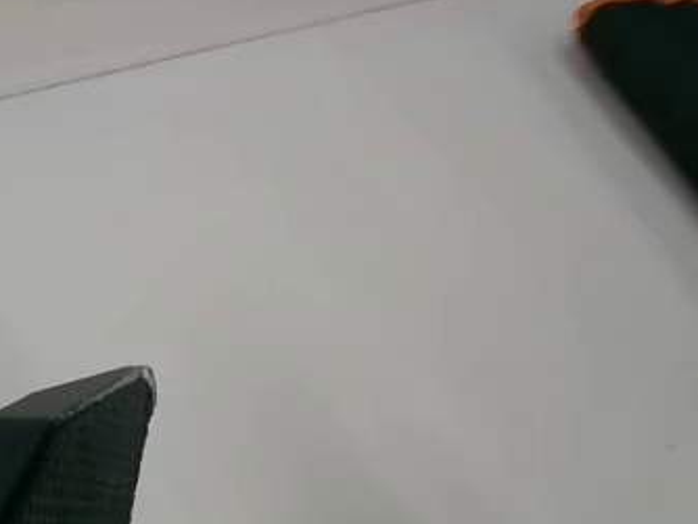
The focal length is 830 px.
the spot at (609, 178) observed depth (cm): 27.3
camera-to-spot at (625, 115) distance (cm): 29.8
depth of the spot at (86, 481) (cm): 7.8
